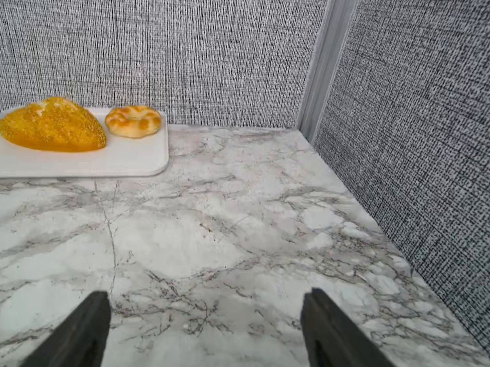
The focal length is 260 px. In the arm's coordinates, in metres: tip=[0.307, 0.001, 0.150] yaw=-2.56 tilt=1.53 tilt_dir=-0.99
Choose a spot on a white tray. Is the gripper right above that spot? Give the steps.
White tray: at (44, 170)
Going straight down, the gripper lands: below the image
Error right in the image ~ -0.231 m
Error up in the image ~ 0.266 m
Image right, in the arm's axes = (cos(yaw), sin(yaw)) = (cos(-2.56), sin(-2.56)) = (-0.836, -0.549)
Image up, in the arm's axes = (-sin(yaw), cos(yaw)) = (0.549, -0.836)
Move = error right * image right + error up * image up = -0.231 * (-0.836, -0.549) + 0.266 * (0.549, -0.836) = (0.339, -0.096) m
Goal = tip + move = (0.307, 0.001) + (0.339, -0.096) = (0.646, -0.095) m
Length of the move = sqrt(0.339**2 + (-0.096)**2) = 0.352 m
Lined up (within 0.02 m)? 0.352 >= 0.02, so no
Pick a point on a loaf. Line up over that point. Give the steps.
Loaf: at (54, 125)
Going straight down, the gripper lands: below the image
Error right in the image ~ -0.234 m
Error up in the image ~ 0.321 m
Image right, in the arm's axes = (cos(yaw), sin(yaw)) = (cos(-2.56), sin(-2.56)) = (-0.836, -0.549)
Image up, in the arm's axes = (-sin(yaw), cos(yaw)) = (0.549, -0.836)
Move = error right * image right + error up * image up = -0.234 * (-0.836, -0.549) + 0.321 * (0.549, -0.836) = (0.372, -0.140) m
Goal = tip + move = (0.307, 0.001) + (0.372, -0.140) = (0.679, -0.139) m
Length of the move = sqrt(0.372**2 + (-0.140)**2) = 0.397 m
Lined up before moving (within 0.02 m)? 0.397 >= 0.02, so no
